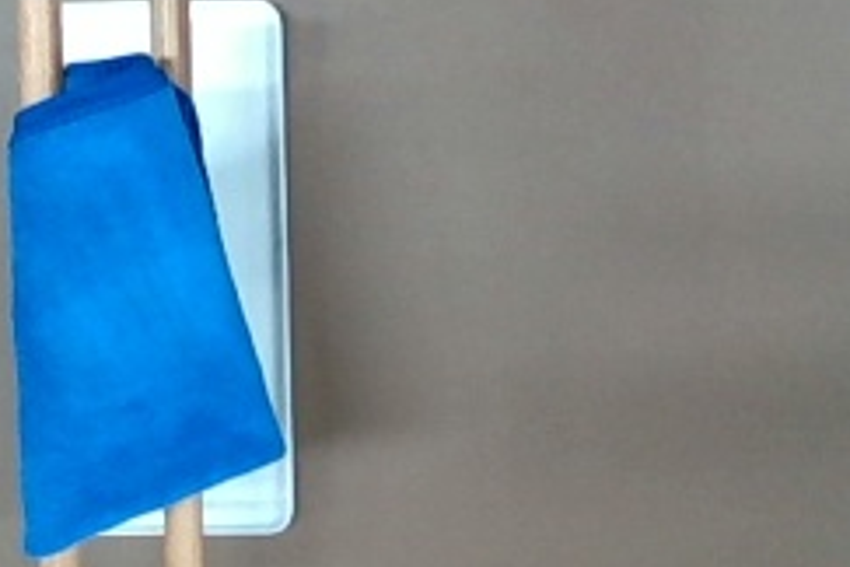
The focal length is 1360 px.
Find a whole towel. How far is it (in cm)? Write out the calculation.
Location: (134, 351)
Opposite edges: (47, 102), (158, 507)
Apparent span = √((158 - 47)² + (507 - 102)²) = 420 px
Actual span ≈ 15.0 cm
Depth = focal length · actual span / apparent span = 1360 · 15.0 / 420 = 48.6 cm
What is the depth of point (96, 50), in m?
0.597
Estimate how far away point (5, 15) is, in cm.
60.8
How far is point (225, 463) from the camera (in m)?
0.495
